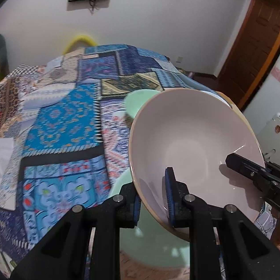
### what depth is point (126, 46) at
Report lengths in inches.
26.0

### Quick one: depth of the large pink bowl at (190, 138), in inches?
6.1

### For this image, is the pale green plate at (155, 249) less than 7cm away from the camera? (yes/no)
no

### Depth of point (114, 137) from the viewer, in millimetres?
290

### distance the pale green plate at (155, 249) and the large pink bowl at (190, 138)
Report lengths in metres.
0.169

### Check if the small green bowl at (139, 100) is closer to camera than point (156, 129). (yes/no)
no

